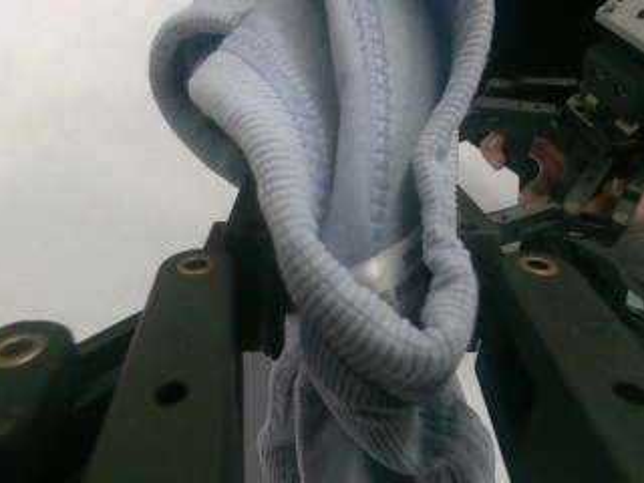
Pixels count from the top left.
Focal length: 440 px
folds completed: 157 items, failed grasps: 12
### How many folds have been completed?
157 items have been folded.

### As seen in the photo, which lies farther from the camera: the spot at (59, 115) or the spot at (447, 260)?
The spot at (59, 115).

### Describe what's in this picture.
A pale blue piece of fabric hangs bunched up between dark gripper parts, with another mechanical gripper and part of a hand visible at the right.

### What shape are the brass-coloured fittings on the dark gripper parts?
Round rings

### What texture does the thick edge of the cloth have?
It has a ribbed knit texture with fine parallel ridges.

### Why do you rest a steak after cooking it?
Resting lets the juices settle back into the meat so fewer run out when it's cut.

### I need to know: is the spot at (37, 79) nearer the camera than the spot at (363, 204) is? True or false?
False.

